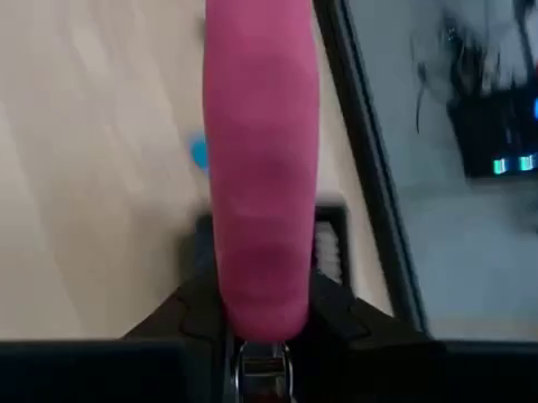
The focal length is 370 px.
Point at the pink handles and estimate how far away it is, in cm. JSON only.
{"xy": [259, 302], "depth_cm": 6.6}
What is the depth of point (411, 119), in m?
1.844
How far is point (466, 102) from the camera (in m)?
1.993
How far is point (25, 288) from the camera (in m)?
0.188
